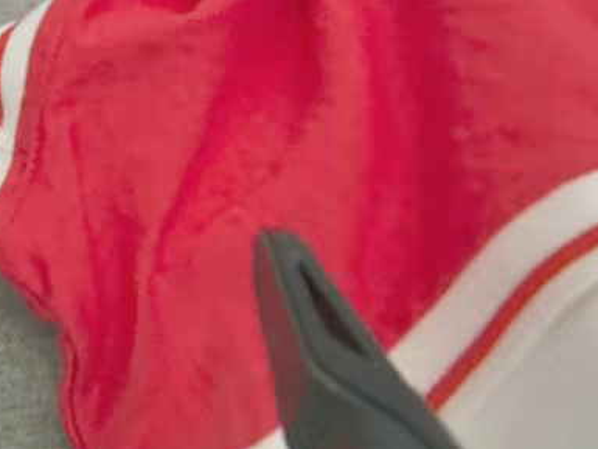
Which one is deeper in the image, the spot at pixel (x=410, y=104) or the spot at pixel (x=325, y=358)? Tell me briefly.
It would be the spot at pixel (x=410, y=104).
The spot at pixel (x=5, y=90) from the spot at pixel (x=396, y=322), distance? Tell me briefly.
roughly 83mm
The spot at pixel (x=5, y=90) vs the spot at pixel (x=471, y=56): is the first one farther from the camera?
no
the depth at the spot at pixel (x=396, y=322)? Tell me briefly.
Close to 146mm.
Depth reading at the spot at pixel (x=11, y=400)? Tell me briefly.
Depth: 123mm.
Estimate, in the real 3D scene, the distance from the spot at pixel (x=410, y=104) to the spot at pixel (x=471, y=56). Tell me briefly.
Somewhere around 14mm.
